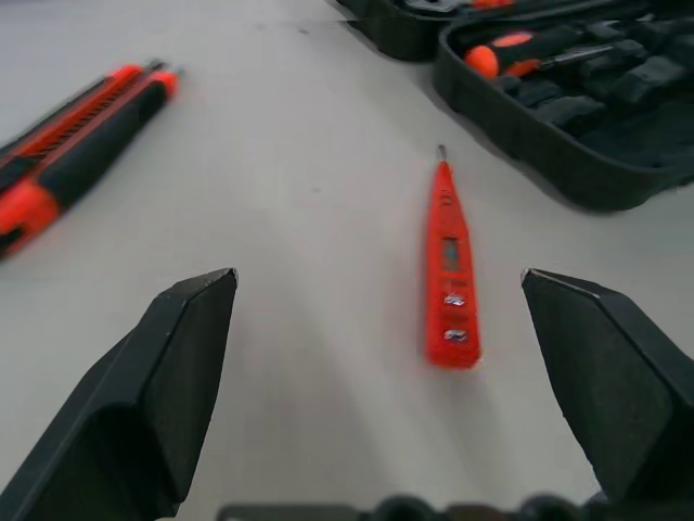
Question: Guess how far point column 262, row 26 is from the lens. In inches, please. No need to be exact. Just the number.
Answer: 11

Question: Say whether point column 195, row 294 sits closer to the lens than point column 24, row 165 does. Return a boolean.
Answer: true

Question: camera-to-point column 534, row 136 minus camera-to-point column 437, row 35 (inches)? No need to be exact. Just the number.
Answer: -2

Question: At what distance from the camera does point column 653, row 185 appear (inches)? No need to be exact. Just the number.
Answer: 7

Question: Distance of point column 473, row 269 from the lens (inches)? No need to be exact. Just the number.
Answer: 6

